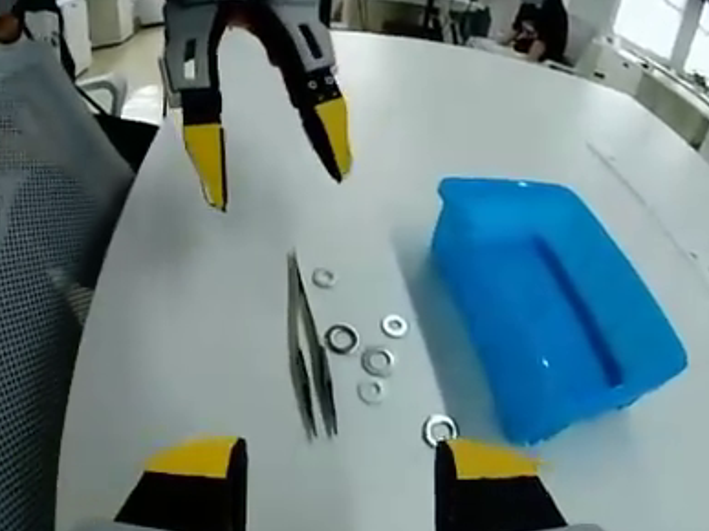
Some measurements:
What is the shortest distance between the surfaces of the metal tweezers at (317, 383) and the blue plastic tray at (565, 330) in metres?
0.080
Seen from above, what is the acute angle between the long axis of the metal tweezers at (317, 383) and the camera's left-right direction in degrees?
79
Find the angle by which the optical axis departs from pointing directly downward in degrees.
44
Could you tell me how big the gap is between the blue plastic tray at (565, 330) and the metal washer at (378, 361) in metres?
0.044
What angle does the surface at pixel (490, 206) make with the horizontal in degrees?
86
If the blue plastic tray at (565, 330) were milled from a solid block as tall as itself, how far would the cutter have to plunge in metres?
0.050
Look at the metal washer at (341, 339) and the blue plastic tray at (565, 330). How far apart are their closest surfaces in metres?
0.061
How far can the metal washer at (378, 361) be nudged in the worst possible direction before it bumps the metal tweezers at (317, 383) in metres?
0.018
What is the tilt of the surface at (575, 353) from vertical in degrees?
90
